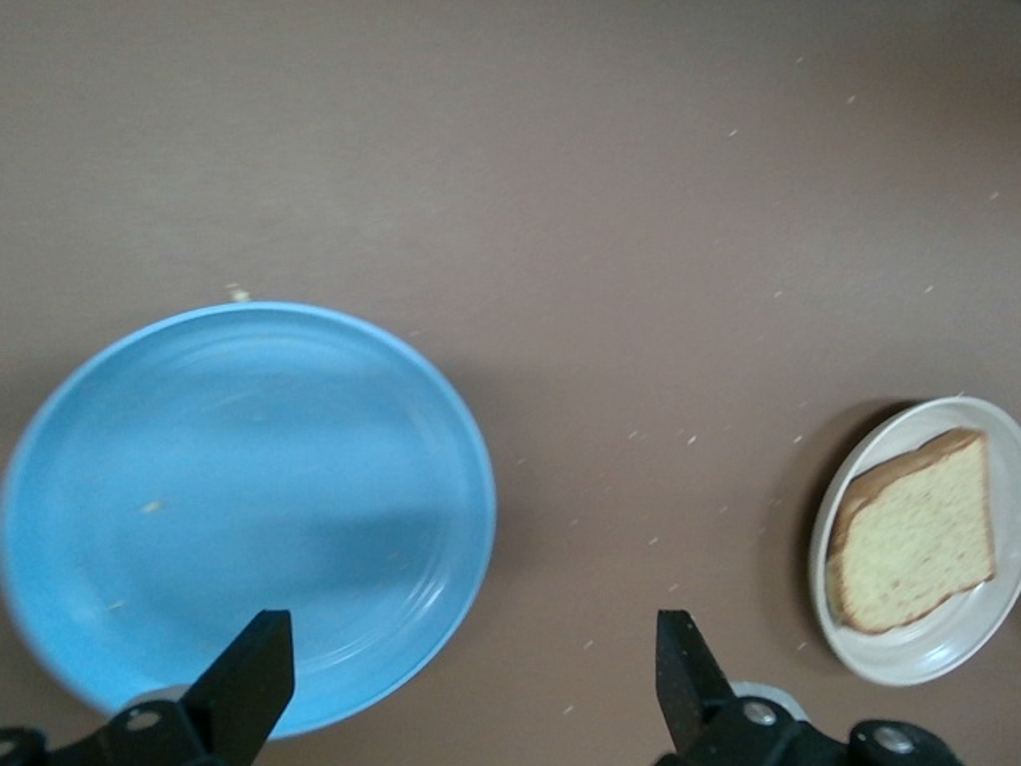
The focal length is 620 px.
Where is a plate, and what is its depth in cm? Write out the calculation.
Pixel: (916, 653)
Opposite edges: (914, 407), (914, 683)
Apparent size = 683 − 407 = 276 px
Real size ≈ 19.1 cm
Distance = focal length × real size ÷ apparent size = 620 × 19.1 ÷ 276 = 42.9 cm
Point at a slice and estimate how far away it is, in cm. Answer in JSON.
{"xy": [913, 525], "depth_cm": 39.8}
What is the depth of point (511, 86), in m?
0.303
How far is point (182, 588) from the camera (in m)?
0.279
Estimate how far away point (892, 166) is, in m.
0.384
